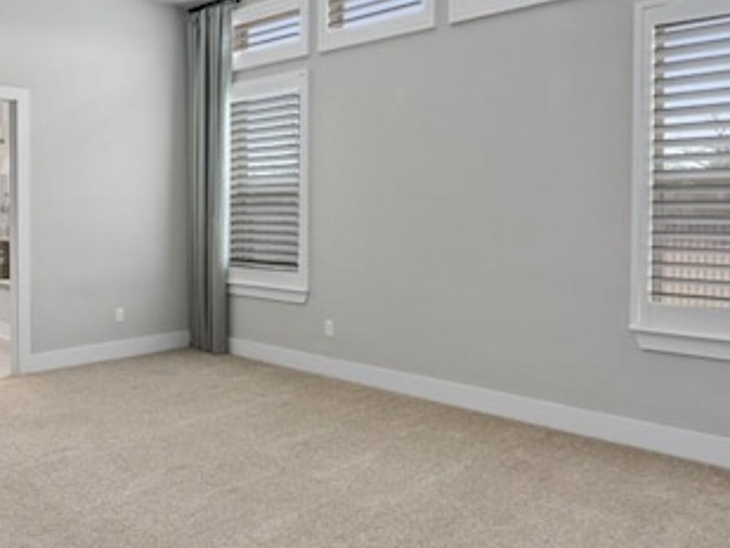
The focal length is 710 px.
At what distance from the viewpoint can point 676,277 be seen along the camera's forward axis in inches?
160

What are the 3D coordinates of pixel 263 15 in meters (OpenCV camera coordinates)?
(-0.85, -2.16, 5.72)

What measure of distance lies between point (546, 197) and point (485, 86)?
804 mm

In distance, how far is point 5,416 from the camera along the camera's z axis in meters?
4.11

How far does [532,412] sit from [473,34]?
2.35 meters

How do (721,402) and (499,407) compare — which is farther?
(499,407)

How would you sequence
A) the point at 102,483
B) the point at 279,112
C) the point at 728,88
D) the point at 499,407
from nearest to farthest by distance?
the point at 102,483 → the point at 728,88 → the point at 499,407 → the point at 279,112

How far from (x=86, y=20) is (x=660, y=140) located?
4.23 meters

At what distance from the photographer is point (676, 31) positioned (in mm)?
3944

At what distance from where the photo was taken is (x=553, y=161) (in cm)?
438

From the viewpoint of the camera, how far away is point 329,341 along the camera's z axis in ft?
18.2

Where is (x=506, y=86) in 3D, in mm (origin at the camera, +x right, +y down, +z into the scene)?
(836, -1163, 4515)

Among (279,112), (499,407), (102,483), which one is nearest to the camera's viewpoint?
(102,483)

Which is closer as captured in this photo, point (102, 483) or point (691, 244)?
point (102, 483)

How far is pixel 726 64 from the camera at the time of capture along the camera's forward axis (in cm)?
382

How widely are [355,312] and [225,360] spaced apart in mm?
1297

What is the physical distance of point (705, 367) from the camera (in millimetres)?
3980

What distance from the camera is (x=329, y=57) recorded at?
5.36 meters

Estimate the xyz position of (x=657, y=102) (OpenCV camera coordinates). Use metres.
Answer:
(1.50, -0.92, 4.02)

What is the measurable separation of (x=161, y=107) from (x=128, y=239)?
1.23m

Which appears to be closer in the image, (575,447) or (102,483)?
(102,483)

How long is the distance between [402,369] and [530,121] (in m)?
1.86

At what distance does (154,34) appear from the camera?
5.92 metres
